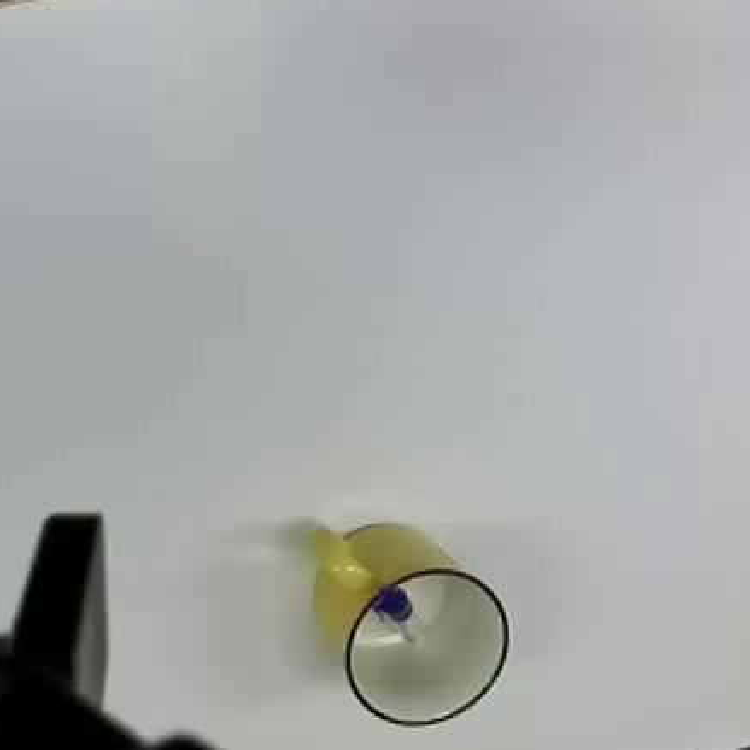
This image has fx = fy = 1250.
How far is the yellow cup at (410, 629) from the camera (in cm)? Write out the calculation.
True size ~ 11.7 cm
Opposite edges: (408, 526), (413, 724)
Size in the image = sqrt((413 - 408)**2 + (724 - 526)**2) = 198 px
Depth = focal length * true size / size in the image = 1250 * 11.7 / 198 = 73.9 cm
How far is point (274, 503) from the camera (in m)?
0.750
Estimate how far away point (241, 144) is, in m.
0.681
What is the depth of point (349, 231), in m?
0.708
